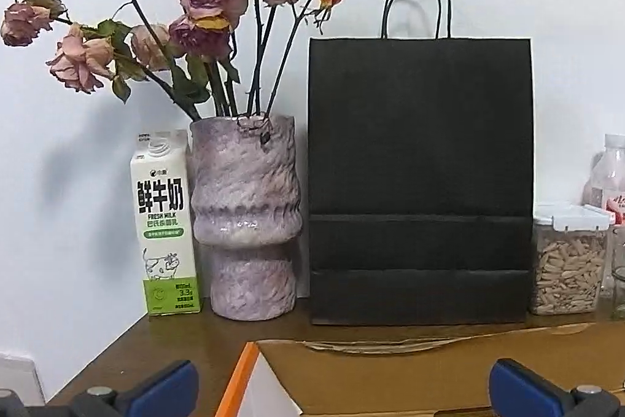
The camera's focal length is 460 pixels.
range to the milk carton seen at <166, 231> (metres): 0.540
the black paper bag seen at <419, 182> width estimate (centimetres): 25.2
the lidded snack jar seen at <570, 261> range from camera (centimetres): 50.3
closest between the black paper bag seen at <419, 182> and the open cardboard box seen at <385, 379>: open cardboard box
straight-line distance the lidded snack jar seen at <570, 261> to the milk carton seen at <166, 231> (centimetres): 49.5
